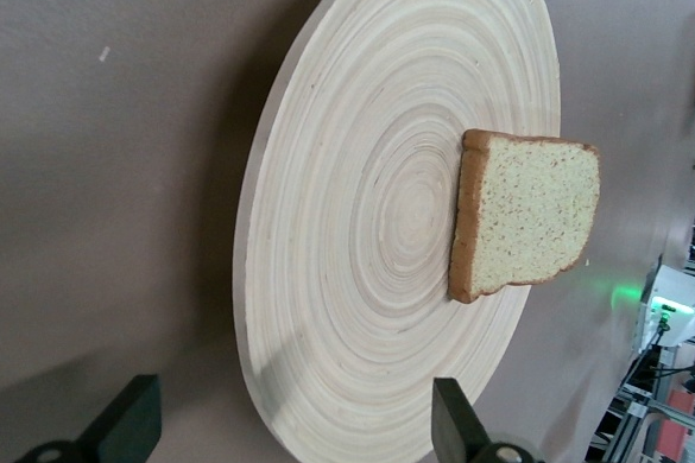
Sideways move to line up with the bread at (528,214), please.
right: 15.1 centimeters
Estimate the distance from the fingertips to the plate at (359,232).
about 9.7 centimeters
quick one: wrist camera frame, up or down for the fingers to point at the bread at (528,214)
up
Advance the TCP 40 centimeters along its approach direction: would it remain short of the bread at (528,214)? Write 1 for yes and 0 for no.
0
